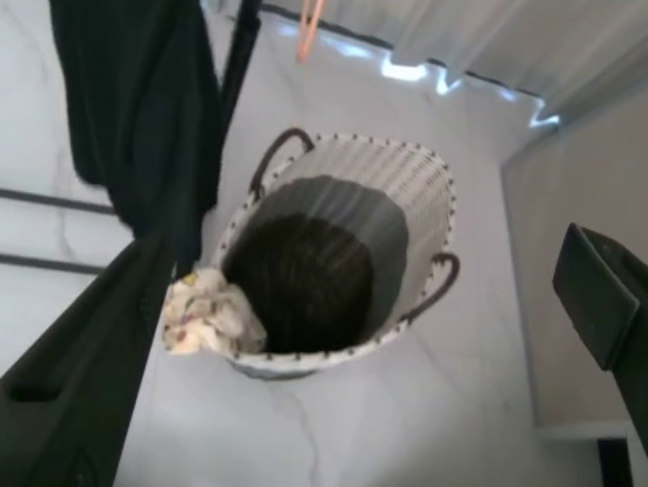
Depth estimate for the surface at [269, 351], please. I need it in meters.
approximately 1.130 meters
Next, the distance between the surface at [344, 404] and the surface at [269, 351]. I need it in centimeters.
approximately 21.8 centimeters
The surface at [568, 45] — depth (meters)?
approximately 1.531 meters
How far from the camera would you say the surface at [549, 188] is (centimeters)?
approximately 142.4 centimeters
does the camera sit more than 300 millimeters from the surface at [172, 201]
yes
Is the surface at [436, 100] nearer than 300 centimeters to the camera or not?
yes
